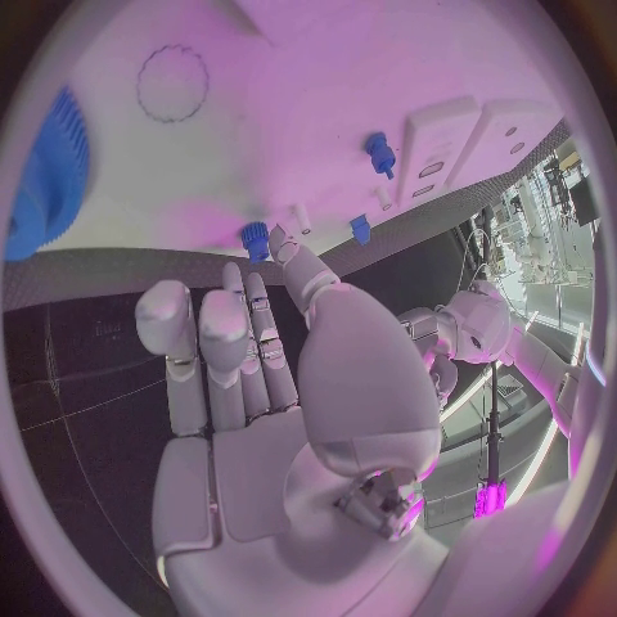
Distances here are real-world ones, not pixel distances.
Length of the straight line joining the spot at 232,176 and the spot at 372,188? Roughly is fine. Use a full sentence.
A string stretched from the spot at 232,176 to the spot at 372,188 would measure 12 cm.
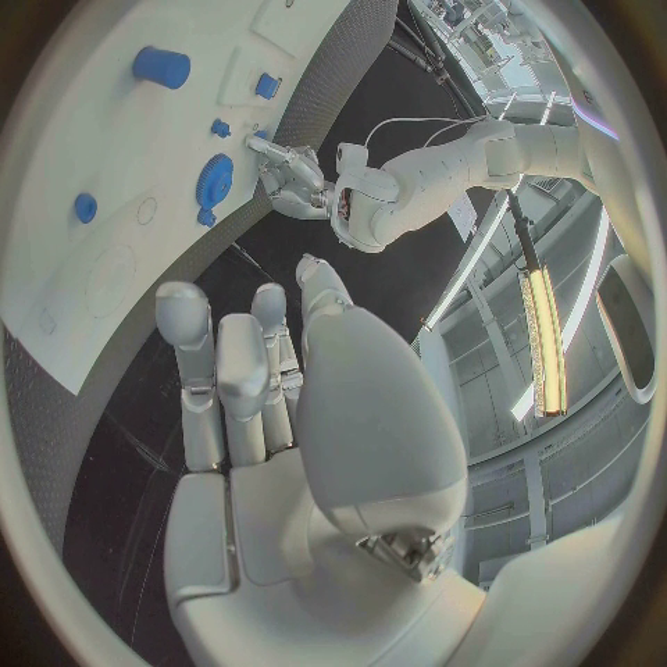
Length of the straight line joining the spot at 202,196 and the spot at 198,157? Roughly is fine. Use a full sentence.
A string stretched from the spot at 202,196 to the spot at 198,157 would measure 4 cm.
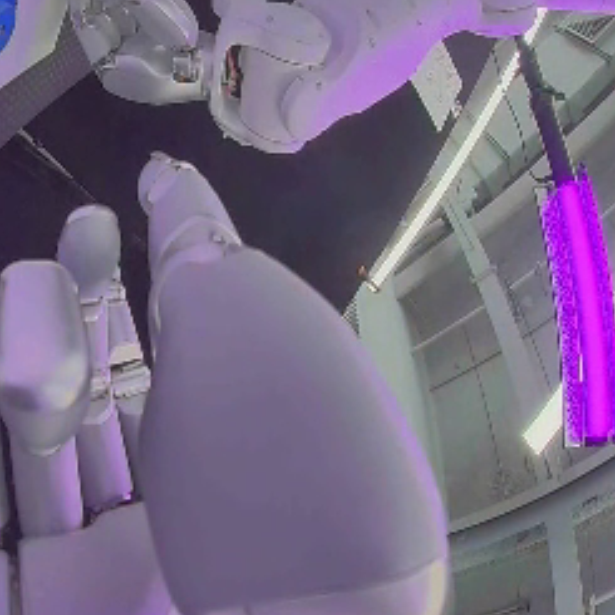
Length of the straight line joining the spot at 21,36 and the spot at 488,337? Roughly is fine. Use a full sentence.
A string stretched from the spot at 21,36 to the spot at 488,337 would measure 347 cm.
